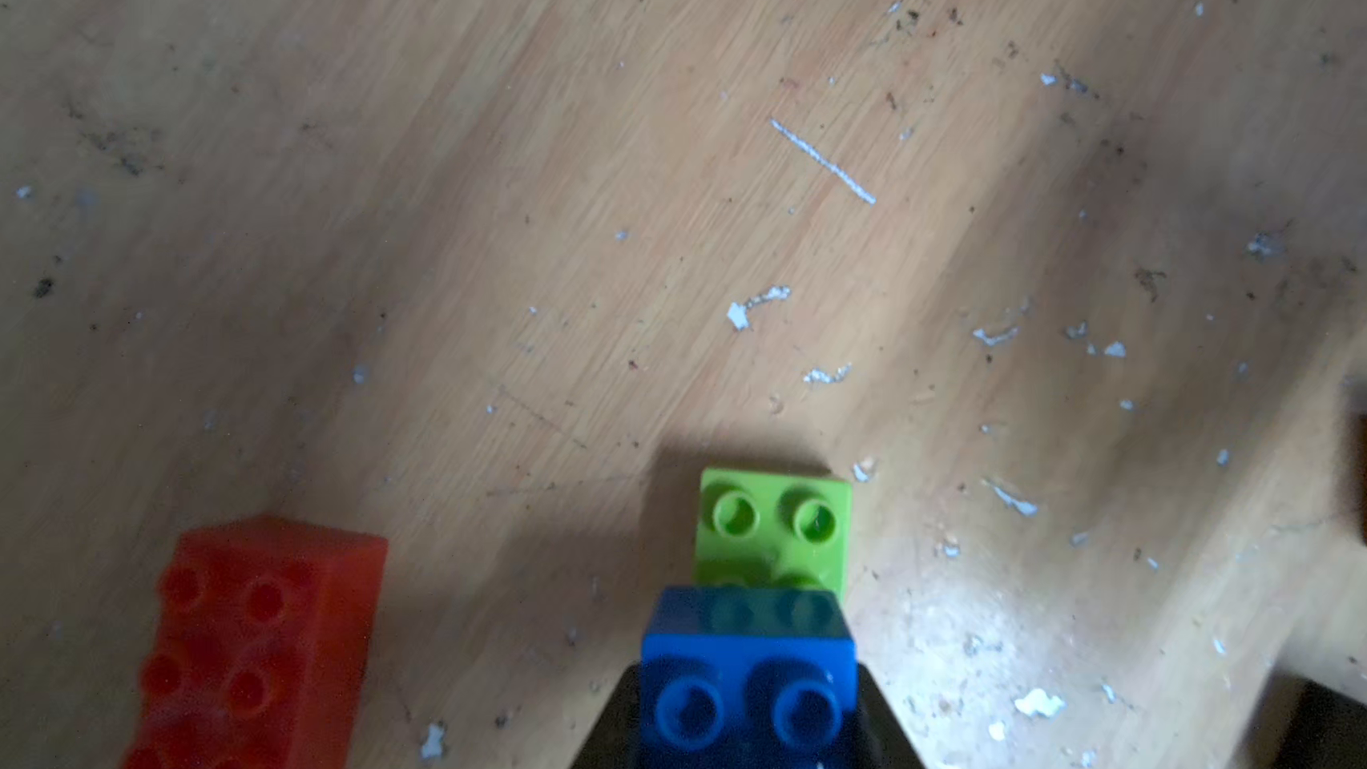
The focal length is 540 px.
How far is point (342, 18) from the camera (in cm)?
12.9
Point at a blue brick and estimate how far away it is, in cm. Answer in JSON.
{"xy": [745, 652], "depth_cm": 7.7}
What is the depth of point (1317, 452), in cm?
13.6
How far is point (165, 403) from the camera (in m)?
0.124
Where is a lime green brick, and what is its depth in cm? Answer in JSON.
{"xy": [772, 535], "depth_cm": 10.9}
